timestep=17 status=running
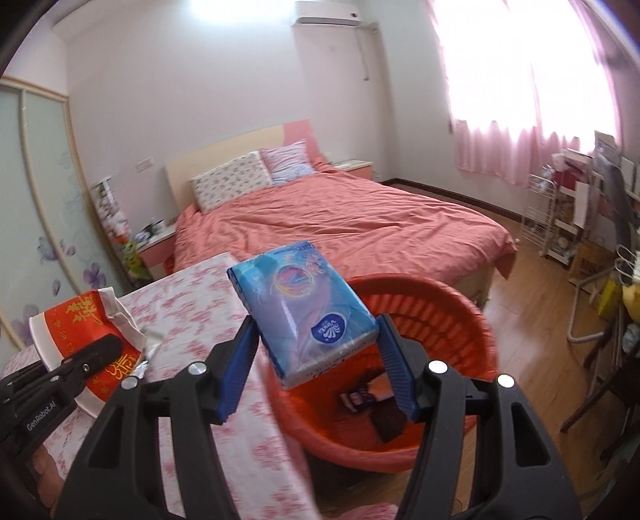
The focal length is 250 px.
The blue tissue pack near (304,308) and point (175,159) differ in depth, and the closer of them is the blue tissue pack near (304,308).
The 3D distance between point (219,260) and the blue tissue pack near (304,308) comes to 0.47 meters.
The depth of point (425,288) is 0.34 meters.
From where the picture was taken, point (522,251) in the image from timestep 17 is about 1.39 meters away.
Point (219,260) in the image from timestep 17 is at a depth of 0.52 meters.
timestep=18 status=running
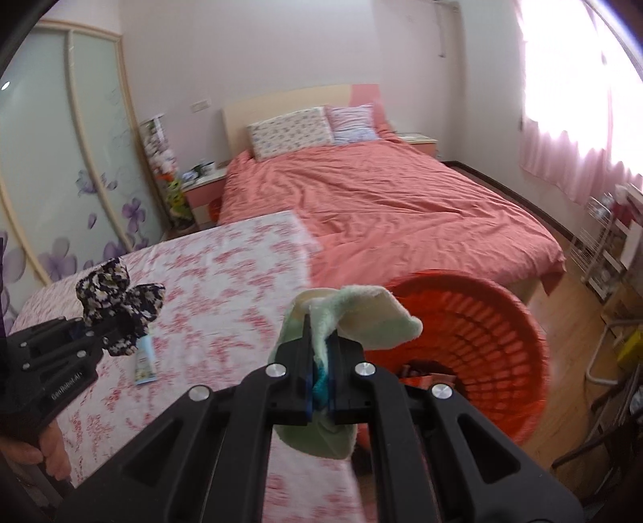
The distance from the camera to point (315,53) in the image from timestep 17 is 1.99 meters.
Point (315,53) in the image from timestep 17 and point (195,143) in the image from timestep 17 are 1.63 meters apart.
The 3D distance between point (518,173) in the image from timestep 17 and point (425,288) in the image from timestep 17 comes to 2.06 meters.
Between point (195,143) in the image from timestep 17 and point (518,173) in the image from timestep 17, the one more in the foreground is point (518,173) in the image from timestep 17.
